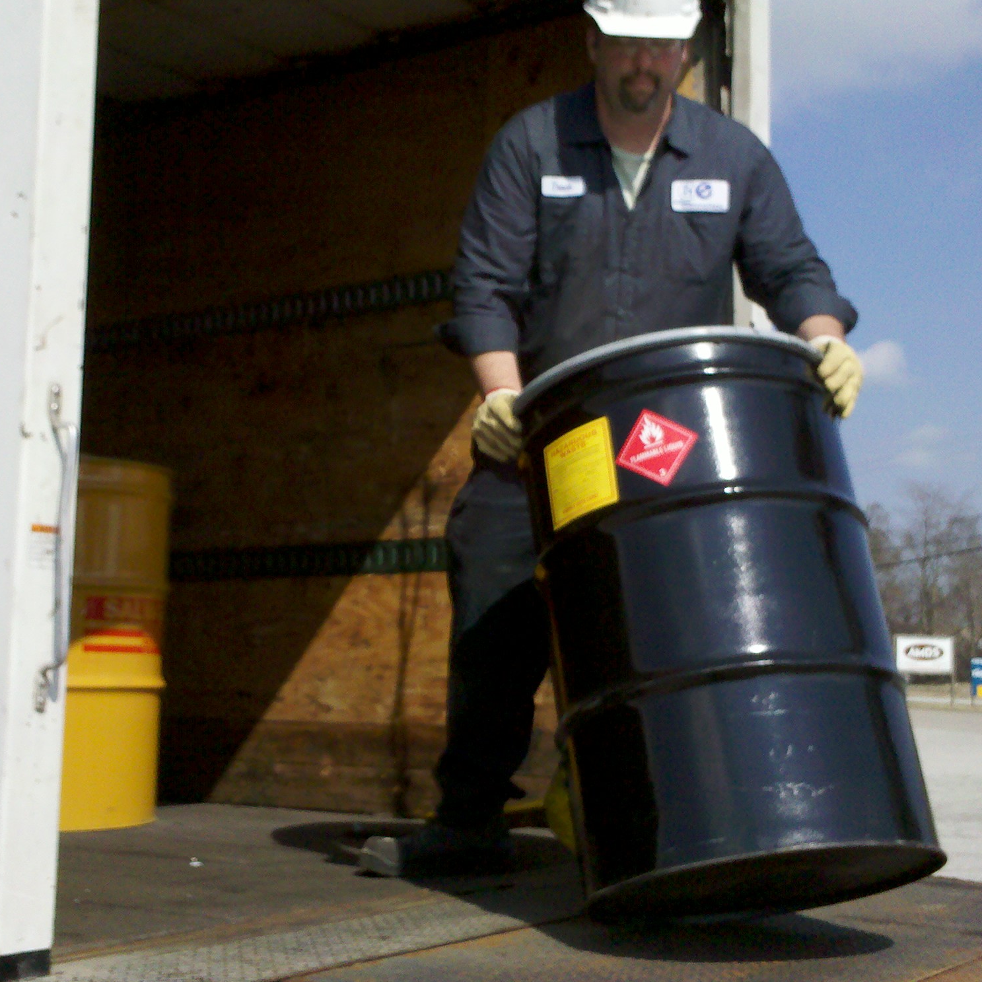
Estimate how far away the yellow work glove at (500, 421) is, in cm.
283.0
